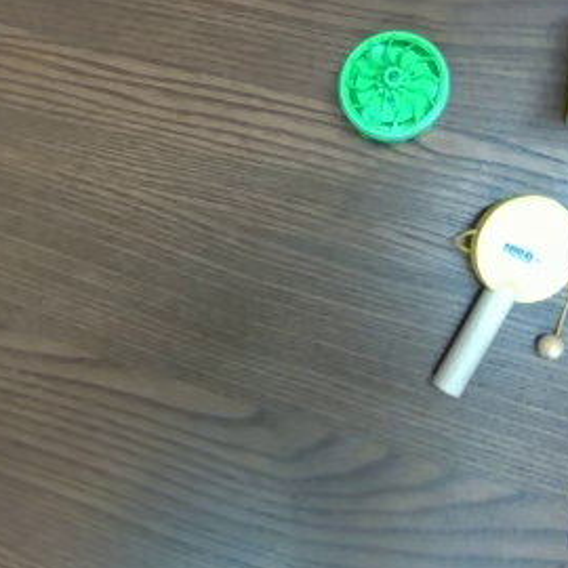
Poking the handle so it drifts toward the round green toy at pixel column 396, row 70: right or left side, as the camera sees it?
right

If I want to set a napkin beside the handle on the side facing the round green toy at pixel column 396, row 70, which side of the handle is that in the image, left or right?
left

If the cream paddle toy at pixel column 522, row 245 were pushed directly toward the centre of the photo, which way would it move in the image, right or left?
left

